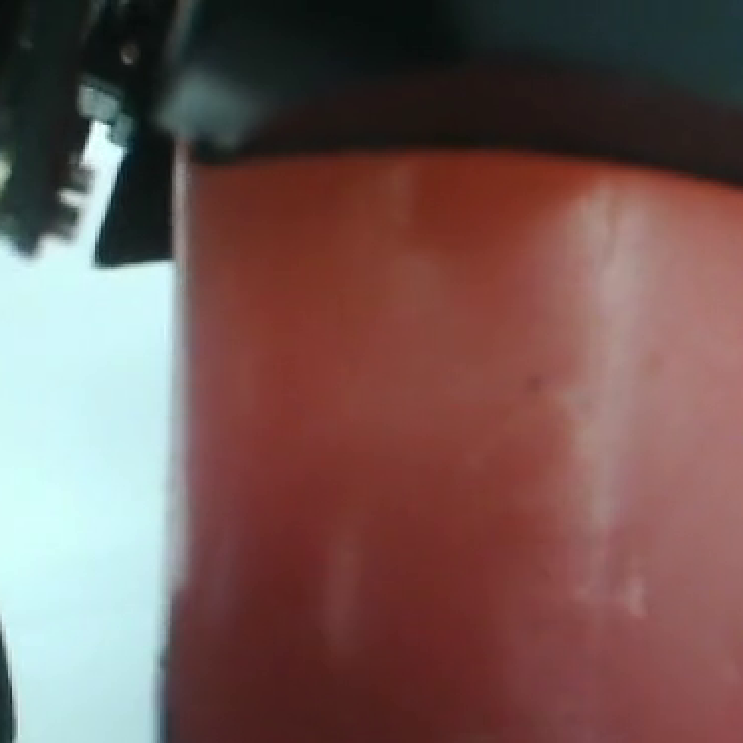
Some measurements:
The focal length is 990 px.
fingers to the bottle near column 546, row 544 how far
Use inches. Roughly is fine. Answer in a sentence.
The fingertips are 2 in from the bottle near column 546, row 544.

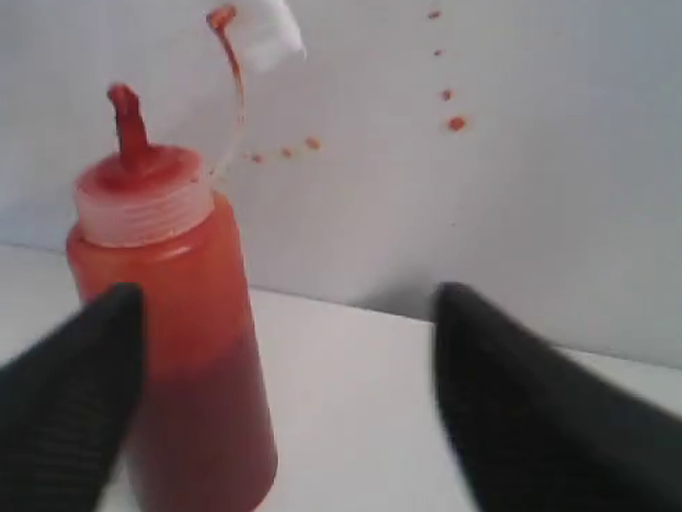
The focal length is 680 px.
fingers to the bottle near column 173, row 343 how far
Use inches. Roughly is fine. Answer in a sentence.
The fingertips are 6 in from the bottle near column 173, row 343.

